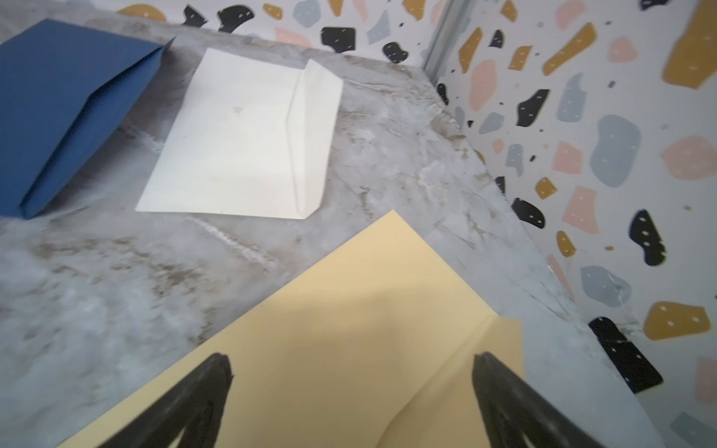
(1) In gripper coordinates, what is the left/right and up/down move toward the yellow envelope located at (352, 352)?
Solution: left 0.2 cm, down 4.1 cm
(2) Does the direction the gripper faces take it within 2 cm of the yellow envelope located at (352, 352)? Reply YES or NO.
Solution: NO
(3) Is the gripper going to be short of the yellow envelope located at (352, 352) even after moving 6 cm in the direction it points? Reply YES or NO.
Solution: NO
